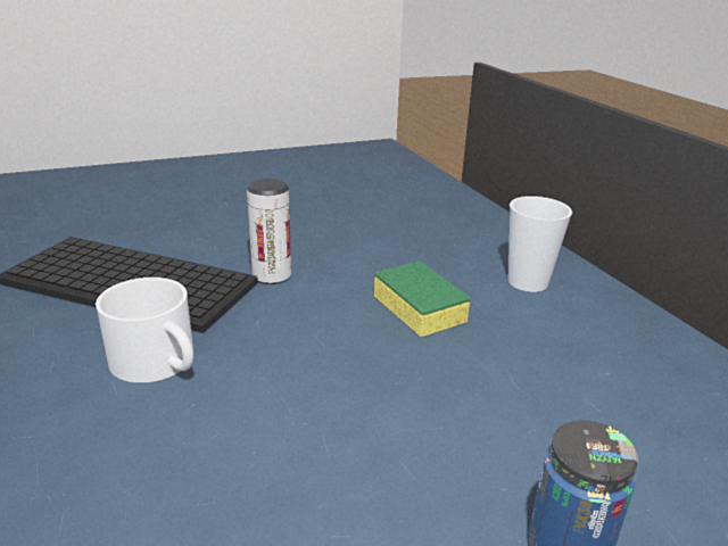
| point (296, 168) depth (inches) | 50.5 |
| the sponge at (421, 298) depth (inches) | 30.4 |
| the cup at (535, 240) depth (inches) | 32.4 |
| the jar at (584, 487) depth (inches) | 17.0 |
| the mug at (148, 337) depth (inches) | 25.8 |
